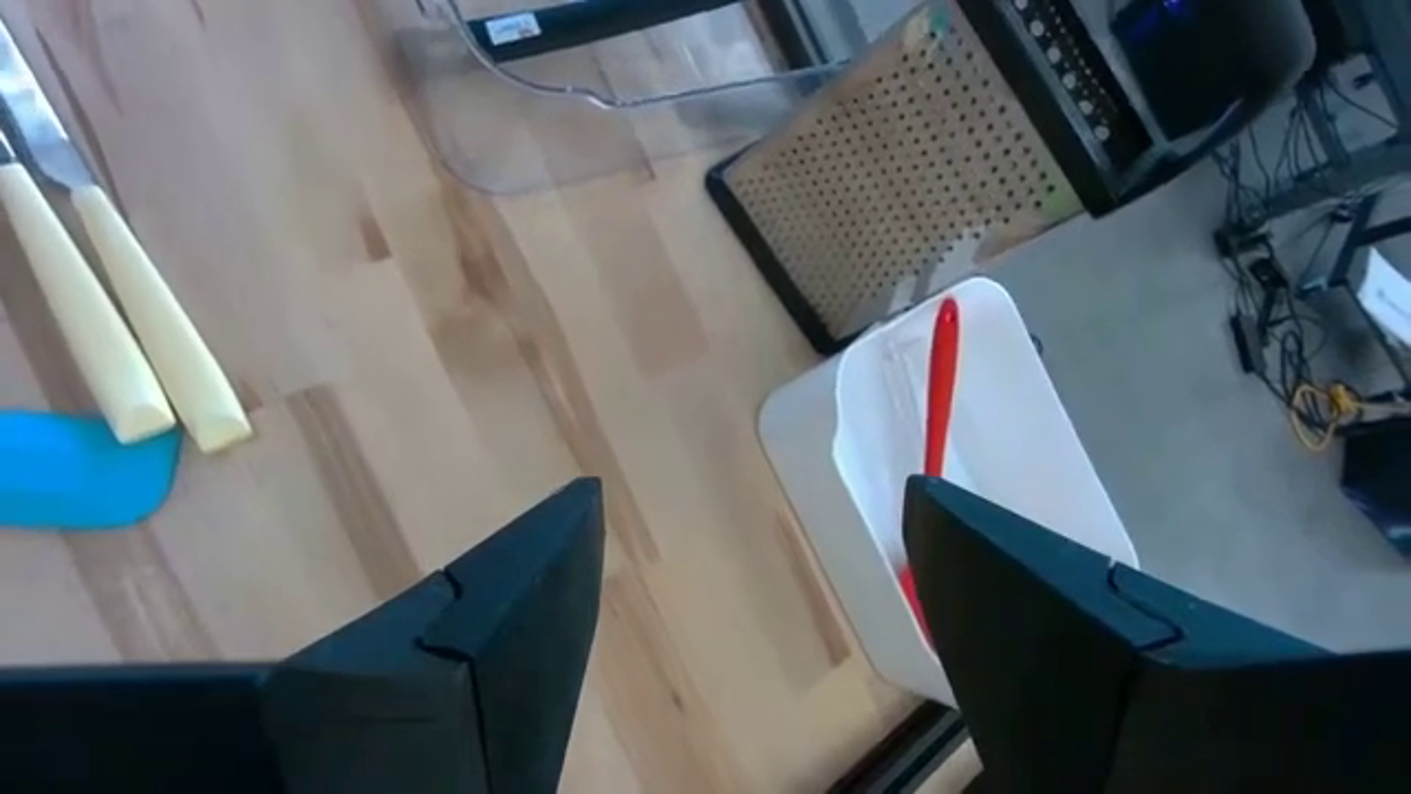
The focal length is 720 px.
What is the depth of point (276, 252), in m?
0.298
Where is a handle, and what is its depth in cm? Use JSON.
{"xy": [120, 376], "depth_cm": 25.5}
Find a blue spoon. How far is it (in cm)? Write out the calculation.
Location: (84, 481)
Edges: (90, 417), (90, 528)
Size in the image = 528 - 417 = 111 px
Actual size ~ 3.9 cm
Distance from the camera = focal length * actual size / size in the image = 720 * 3.9 / 111 = 25.3 cm
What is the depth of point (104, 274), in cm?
26.8
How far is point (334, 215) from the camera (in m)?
0.311
